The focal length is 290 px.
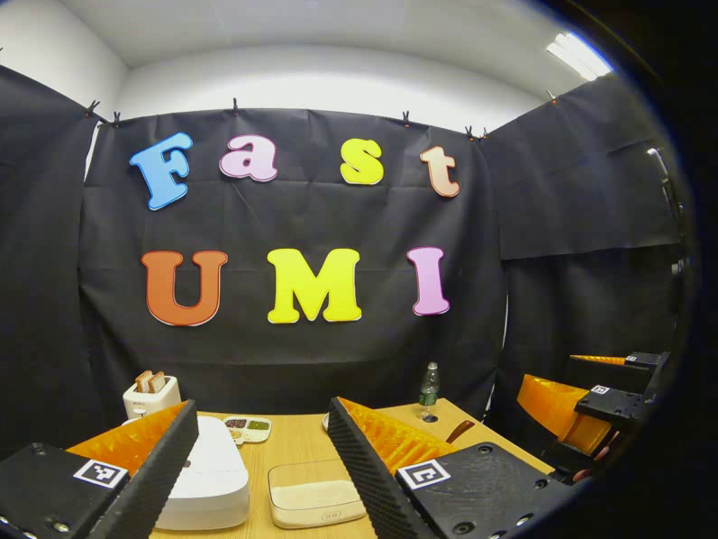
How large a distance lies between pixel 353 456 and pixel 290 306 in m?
0.868

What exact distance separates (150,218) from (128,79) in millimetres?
989

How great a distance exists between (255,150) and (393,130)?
0.586 m

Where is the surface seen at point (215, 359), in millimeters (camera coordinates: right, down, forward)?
(-456, 341, 816)

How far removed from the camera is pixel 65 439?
14.86 inches

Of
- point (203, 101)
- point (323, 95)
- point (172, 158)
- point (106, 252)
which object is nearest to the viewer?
point (106, 252)

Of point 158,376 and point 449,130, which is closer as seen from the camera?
point 158,376

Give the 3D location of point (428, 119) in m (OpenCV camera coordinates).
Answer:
(0.406, -0.828, 1.233)

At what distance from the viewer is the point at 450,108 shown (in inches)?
50.39

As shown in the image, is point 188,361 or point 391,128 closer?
point 188,361

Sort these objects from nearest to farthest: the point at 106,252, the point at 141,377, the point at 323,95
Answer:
the point at 141,377 < the point at 106,252 < the point at 323,95

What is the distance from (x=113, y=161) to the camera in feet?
2.380

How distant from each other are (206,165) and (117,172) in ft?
1.206

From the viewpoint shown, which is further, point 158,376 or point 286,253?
point 286,253

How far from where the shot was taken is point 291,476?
1.524 feet

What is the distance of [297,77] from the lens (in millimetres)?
1097

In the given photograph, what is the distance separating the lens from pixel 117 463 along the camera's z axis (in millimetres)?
49

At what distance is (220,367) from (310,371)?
0.308 meters

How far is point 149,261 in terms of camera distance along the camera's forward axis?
77.7 centimetres

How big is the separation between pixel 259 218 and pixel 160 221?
1.181ft

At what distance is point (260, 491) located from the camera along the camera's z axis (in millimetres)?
388

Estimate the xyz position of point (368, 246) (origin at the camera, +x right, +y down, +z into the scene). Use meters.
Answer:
(0.038, -0.092, 1.028)

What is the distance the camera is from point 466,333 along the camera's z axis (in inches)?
40.70
